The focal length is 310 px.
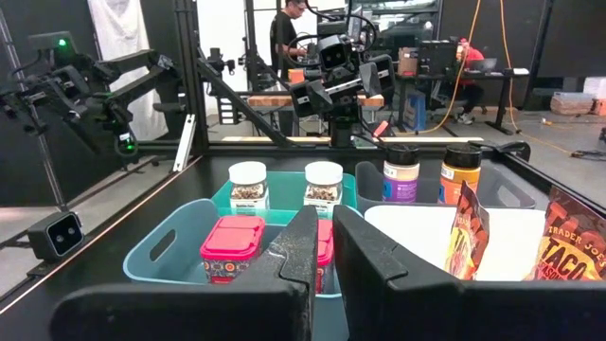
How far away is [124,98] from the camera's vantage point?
0.75 meters

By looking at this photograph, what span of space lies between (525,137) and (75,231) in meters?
4.31

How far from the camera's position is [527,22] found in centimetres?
410.1

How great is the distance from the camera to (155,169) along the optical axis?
306.9cm

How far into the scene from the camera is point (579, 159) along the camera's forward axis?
113.24 inches

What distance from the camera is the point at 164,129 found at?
331.8 centimetres

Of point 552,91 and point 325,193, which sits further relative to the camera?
point 552,91

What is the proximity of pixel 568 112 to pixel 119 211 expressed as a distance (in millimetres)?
5807

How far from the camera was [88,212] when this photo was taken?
2.24 meters

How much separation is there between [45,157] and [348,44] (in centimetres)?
258.0

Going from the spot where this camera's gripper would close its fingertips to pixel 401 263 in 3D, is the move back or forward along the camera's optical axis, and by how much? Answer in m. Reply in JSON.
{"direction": "back", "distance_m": 0.044}

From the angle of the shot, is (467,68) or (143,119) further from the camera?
(467,68)

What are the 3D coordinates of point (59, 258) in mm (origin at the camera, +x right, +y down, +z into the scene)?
(-301, 111, 378)

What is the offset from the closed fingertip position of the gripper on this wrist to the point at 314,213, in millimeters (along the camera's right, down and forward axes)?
(-6, -4, -13)

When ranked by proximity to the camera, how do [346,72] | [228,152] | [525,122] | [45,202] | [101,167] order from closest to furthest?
1. [346,72]
2. [228,152]
3. [45,202]
4. [101,167]
5. [525,122]

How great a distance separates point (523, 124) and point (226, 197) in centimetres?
489.9

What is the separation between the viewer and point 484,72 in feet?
12.01

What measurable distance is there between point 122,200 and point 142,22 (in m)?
2.00

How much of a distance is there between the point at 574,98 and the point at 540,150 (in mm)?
2073

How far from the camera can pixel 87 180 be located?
2.58 metres

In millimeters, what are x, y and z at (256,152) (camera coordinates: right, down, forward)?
(-114, -39, 773)

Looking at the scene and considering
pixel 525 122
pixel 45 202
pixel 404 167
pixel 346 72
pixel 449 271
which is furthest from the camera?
pixel 525 122

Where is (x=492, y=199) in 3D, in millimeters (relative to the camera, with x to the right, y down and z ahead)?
(260, 42, 415)

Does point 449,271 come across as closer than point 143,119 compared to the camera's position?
Yes

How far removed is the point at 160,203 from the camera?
53.8cm

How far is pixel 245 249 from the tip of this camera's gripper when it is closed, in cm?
17.1

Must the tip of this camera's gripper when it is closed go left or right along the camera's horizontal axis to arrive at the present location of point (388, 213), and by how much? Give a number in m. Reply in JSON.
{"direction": "right", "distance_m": 0.080}
